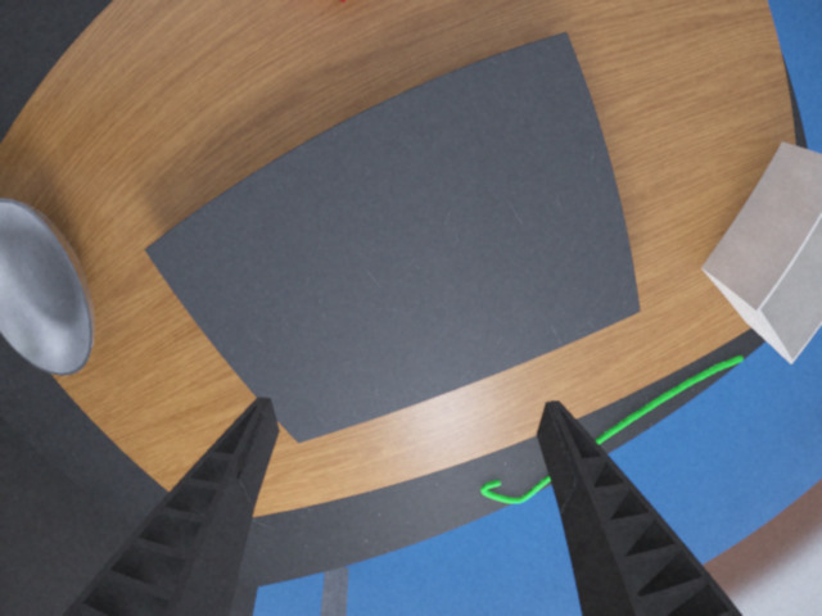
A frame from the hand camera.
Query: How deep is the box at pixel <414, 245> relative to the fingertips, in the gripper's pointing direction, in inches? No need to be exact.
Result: Roughly 4 in
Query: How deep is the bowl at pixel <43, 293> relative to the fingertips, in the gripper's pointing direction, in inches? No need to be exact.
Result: Roughly 5 in
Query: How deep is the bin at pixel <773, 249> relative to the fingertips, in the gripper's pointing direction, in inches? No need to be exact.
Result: Roughly 4 in
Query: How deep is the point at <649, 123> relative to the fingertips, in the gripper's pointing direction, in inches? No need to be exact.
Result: Roughly 5 in
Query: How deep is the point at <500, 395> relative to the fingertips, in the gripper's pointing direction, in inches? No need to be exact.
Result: Roughly 5 in
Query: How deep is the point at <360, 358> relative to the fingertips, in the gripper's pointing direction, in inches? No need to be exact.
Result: Roughly 4 in
